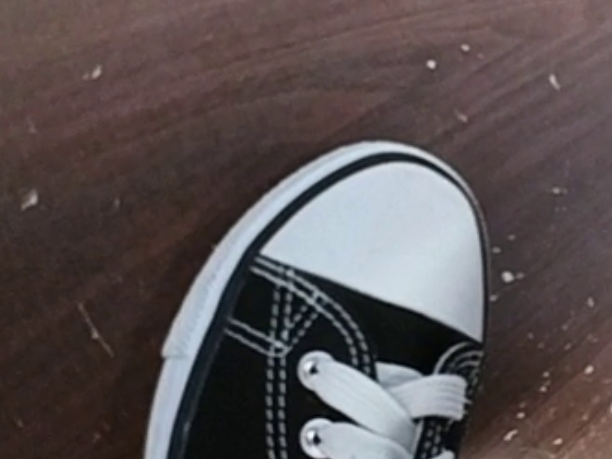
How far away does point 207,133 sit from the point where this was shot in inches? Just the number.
8.1
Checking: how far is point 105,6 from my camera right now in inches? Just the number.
8.0
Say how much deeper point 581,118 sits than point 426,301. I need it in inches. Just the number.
4.0
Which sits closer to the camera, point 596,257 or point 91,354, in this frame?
point 91,354
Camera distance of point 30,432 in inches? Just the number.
6.4
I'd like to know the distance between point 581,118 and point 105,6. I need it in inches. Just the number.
8.3
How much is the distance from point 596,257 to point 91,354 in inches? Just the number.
8.1
